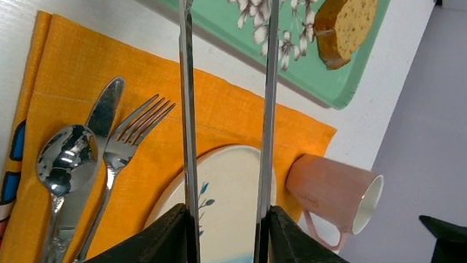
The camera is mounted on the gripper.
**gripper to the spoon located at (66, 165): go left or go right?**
left

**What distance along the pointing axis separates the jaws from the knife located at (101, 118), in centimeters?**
9.6

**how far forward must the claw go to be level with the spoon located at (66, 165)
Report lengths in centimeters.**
5.6

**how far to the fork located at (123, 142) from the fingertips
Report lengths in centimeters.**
13.8

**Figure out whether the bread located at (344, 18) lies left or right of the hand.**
right

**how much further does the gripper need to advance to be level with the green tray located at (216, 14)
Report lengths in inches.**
7.8

